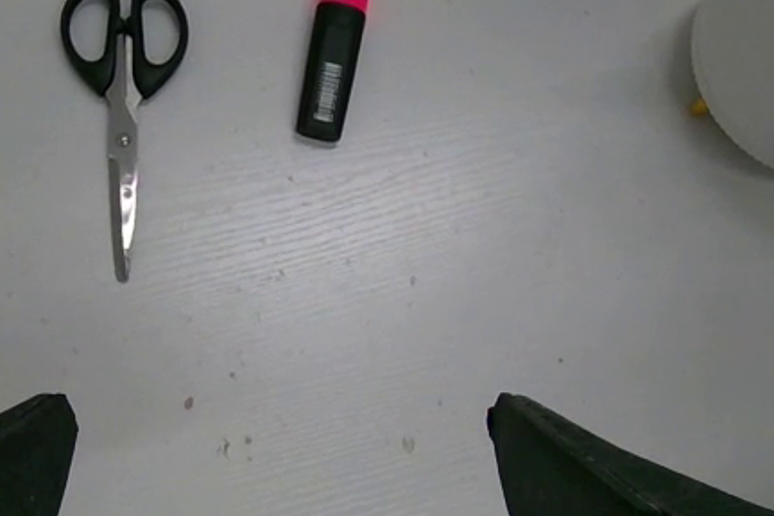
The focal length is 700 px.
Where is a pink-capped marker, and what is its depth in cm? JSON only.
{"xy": [343, 9], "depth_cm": 36.9}
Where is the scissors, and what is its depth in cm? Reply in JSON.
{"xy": [122, 61], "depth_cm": 35.4}
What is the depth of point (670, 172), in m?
0.399
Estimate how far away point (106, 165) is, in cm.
34.8
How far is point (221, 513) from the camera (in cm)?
32.4
